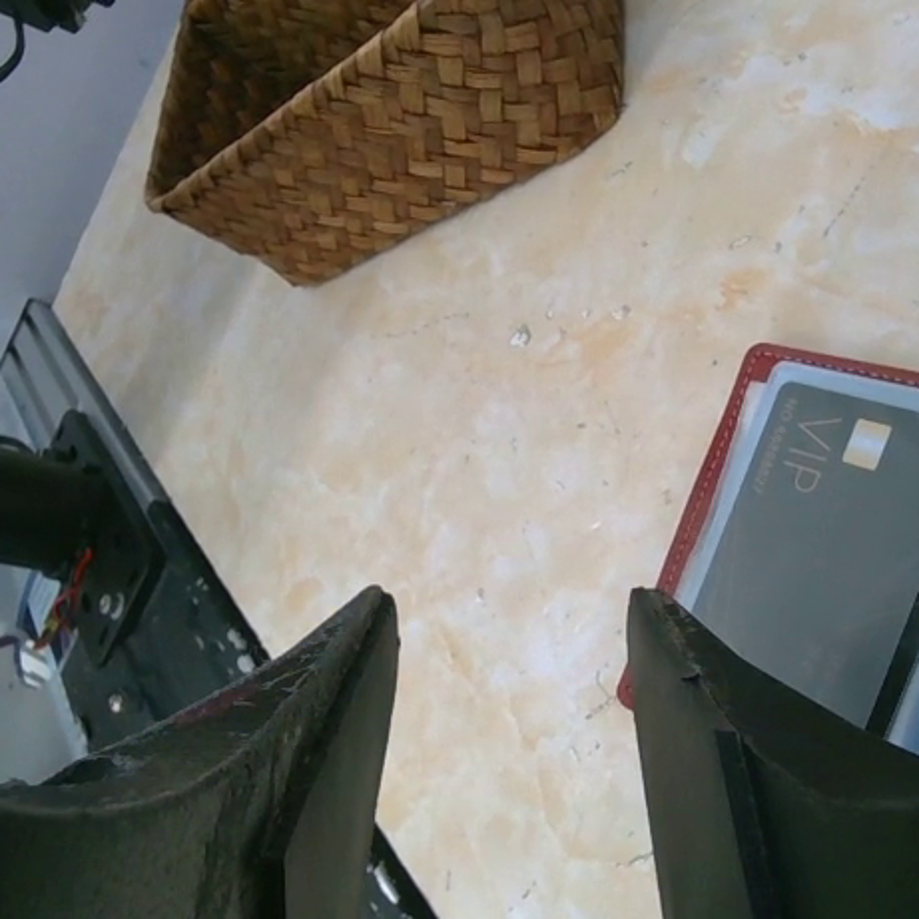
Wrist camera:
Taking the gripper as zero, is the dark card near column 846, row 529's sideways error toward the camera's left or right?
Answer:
right
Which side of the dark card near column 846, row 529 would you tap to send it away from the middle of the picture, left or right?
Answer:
left
